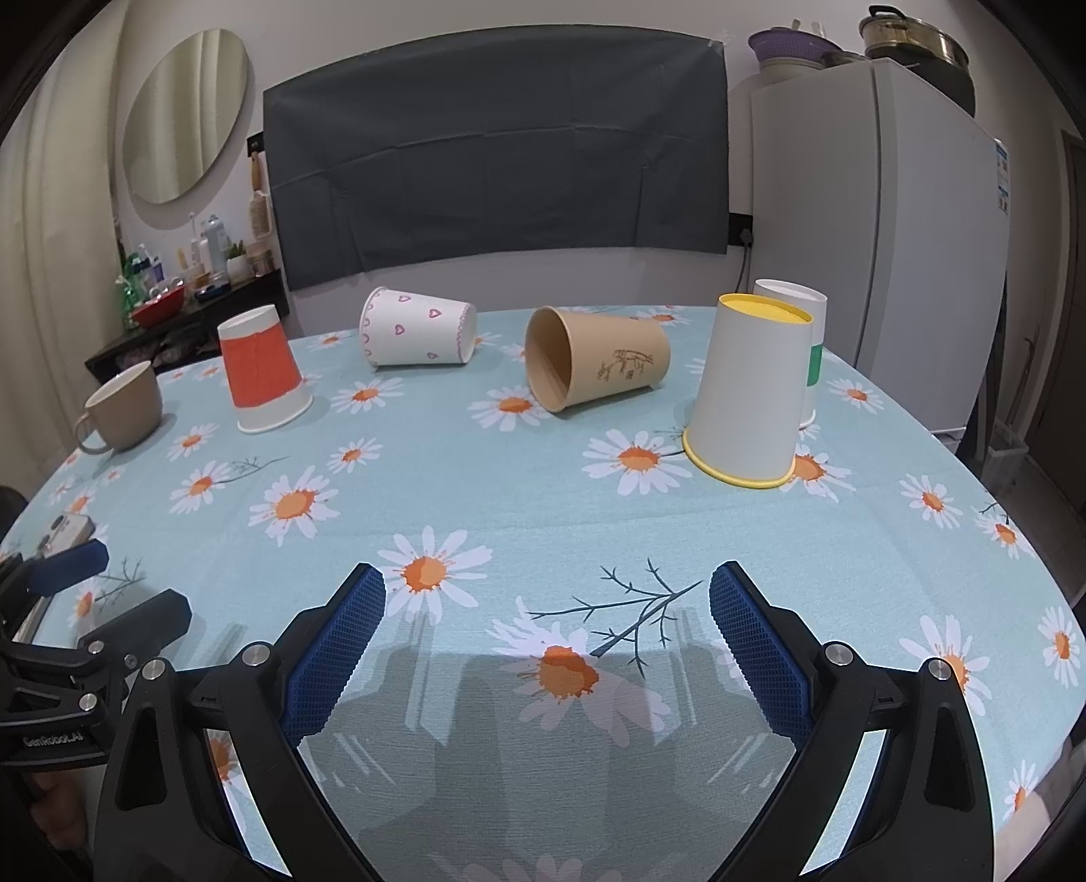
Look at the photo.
[request] The yellow-rimmed white cup seen at (751, 394) doesn't move, so does the white heart-print cup seen at (418, 328) have to travel farther from the camera or closer to the camera to get to it?
[reply] Closer.
[request] I need to know whether the brown cup seen at (598, 358) is too wide for fingers that open to 11cm. Is it?
[reply] No.
[request] how far and which way, in camera directions (left/right, up/down, forward/back), is the yellow-rimmed white cup seen at (751, 394) from the brown cup seen at (598, 358)?
[reply] Right 7.0cm; down 2.8cm; back 6.1cm.
[request] The location of the yellow-rimmed white cup seen at (751, 394): how do I move the red cup seen at (262, 370) there, using the camera's left/right, up/down and forward/back?
[reply] Right 32.2cm; down 3.4cm; back 8.0cm.
[request] The white heart-print cup seen at (418, 328) is where the yellow-rimmed white cup seen at (751, 394) has to end up. Which way does it move, left or right?
[reply] Left.
